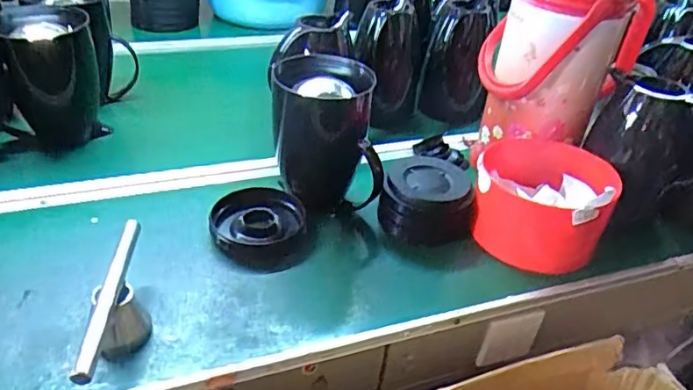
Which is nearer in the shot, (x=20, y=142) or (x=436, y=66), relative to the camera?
(x=20, y=142)

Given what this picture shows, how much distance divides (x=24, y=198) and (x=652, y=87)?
0.860m

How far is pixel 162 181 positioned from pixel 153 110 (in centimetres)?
24.8

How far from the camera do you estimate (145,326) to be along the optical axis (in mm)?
588

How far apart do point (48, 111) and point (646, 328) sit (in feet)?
3.222

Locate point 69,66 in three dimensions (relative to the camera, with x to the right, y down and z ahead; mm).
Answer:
(-404, -188, 817)

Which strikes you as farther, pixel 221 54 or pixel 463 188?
pixel 221 54

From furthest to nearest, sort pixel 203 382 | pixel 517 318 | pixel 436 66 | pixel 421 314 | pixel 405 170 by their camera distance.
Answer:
pixel 436 66 > pixel 405 170 > pixel 517 318 > pixel 421 314 > pixel 203 382

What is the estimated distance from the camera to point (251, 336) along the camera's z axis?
586mm

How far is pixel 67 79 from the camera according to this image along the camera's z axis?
2.729ft

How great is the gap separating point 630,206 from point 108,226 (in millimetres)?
718

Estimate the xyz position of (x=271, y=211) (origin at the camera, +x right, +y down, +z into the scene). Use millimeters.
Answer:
(-99, 21, 740)

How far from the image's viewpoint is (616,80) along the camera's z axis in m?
0.817

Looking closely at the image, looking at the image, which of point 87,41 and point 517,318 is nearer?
point 517,318

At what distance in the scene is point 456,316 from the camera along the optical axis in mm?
643

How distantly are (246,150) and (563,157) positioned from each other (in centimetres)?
58.8

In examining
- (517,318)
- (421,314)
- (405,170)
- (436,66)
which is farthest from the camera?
(436,66)

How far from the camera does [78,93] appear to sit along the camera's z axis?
0.860m

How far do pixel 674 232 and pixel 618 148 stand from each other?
0.564 ft

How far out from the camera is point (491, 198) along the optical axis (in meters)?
0.716

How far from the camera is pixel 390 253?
73.5 centimetres

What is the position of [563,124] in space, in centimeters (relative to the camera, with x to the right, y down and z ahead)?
(31.5, -10.3, 81.2)

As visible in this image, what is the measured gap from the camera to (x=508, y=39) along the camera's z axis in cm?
84.4
